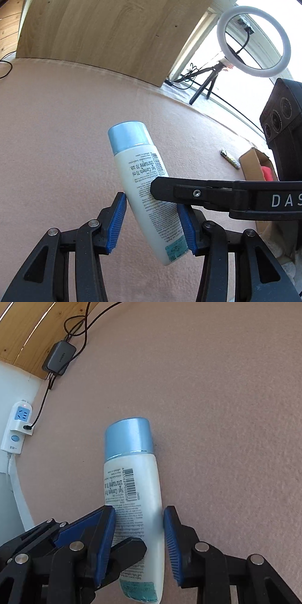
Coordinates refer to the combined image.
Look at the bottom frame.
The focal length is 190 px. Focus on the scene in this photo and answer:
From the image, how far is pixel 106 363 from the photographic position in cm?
26.2

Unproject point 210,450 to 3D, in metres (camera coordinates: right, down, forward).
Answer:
(0.050, -0.002, 0.150)

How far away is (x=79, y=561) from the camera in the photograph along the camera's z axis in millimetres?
67

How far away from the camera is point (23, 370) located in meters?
0.35

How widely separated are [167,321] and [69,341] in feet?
1.01

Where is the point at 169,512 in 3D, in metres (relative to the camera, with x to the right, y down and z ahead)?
(0.012, 0.037, 0.114)

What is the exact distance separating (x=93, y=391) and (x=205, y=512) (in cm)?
22.7

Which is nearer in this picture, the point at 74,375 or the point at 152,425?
the point at 152,425

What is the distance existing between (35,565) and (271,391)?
0.20 metres

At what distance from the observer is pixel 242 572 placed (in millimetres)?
64

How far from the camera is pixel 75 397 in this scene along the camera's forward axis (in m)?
0.29

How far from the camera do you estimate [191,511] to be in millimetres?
147

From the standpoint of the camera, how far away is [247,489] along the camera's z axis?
12.7 centimetres

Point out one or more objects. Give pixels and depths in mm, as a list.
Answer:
- bottle (135, 513): 125 mm
- pink mat (274, 405): 126 mm

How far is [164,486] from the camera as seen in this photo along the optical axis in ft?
0.54

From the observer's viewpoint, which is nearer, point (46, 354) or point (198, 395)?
point (198, 395)

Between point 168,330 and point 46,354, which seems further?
point 46,354
